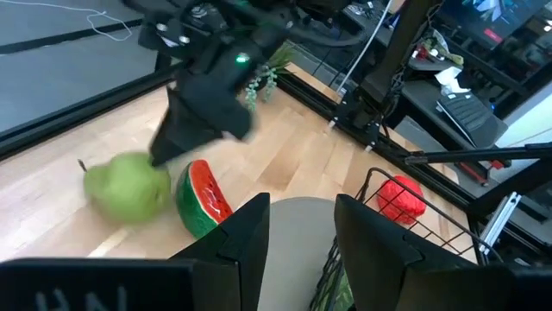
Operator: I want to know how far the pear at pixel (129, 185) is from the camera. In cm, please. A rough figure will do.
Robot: 29 cm
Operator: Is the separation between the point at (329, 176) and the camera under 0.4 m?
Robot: no
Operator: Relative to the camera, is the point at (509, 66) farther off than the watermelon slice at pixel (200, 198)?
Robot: yes
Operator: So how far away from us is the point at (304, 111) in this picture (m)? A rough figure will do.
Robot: 0.70 m
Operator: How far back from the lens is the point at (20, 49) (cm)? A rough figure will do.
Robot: 160 cm
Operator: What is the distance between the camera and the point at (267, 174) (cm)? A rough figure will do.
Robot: 49 cm
